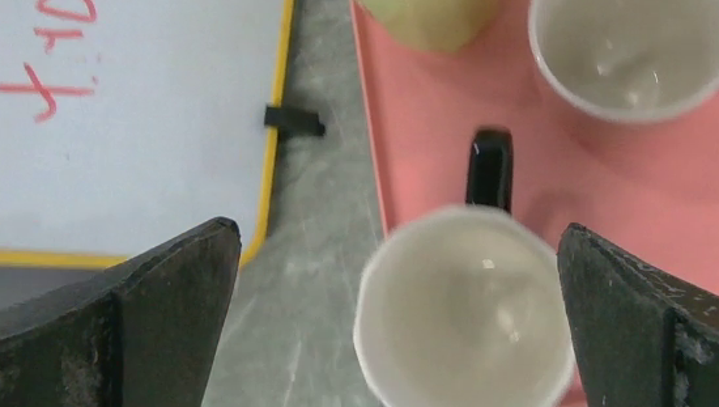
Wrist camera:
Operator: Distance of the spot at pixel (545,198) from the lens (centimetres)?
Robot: 30.7
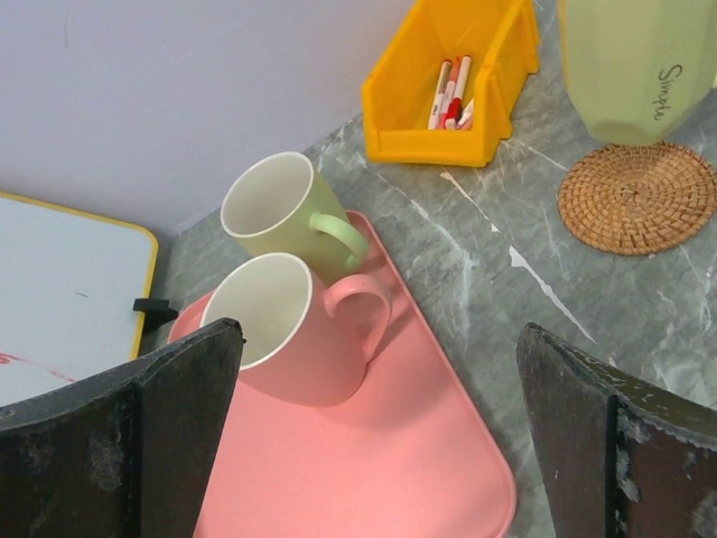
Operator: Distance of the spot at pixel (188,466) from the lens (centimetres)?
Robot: 11.6
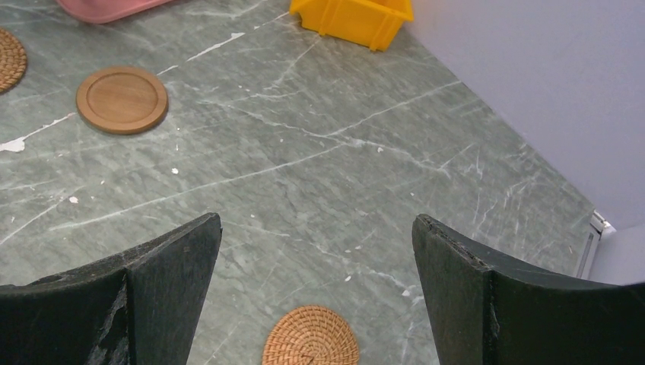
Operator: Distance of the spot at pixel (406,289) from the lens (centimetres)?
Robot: 39.4
